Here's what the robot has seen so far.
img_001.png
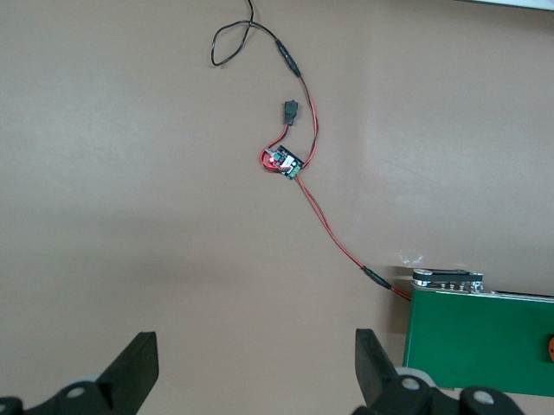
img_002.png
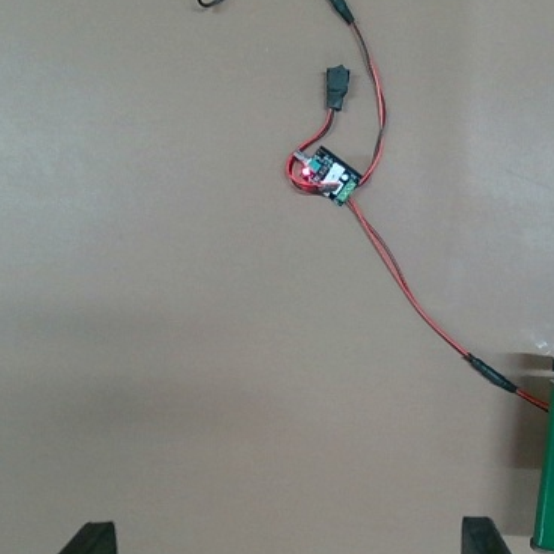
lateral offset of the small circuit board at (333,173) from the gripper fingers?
Right: 1.3 centimeters
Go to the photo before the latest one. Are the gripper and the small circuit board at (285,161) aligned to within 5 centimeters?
No
